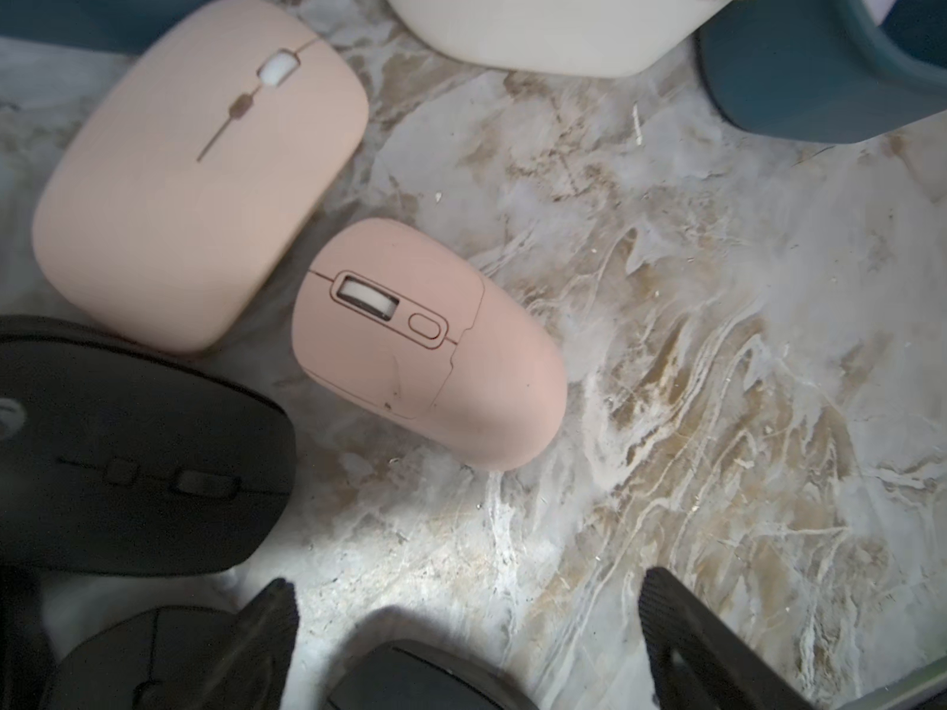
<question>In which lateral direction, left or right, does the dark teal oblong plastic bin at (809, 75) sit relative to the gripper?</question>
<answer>right</answer>
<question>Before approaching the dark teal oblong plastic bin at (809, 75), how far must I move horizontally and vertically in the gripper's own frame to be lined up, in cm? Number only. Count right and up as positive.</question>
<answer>(14, 12)</answer>
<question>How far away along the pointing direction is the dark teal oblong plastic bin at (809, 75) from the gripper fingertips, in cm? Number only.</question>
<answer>13</answer>
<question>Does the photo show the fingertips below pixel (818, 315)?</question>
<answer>yes</answer>
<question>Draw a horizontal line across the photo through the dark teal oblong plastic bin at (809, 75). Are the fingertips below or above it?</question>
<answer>below</answer>
